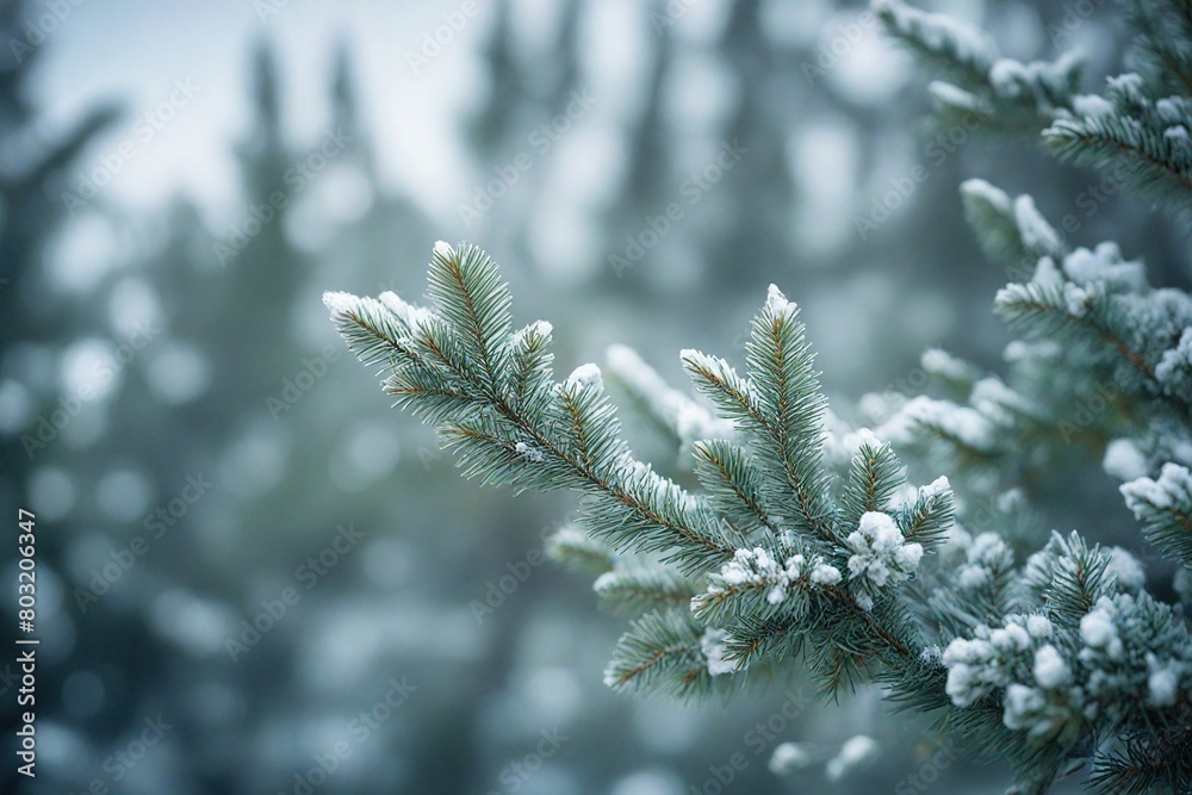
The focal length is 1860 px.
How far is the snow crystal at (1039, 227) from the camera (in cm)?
79.3
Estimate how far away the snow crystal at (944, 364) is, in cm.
85.6
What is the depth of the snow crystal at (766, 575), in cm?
64.3
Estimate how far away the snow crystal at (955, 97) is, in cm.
82.4
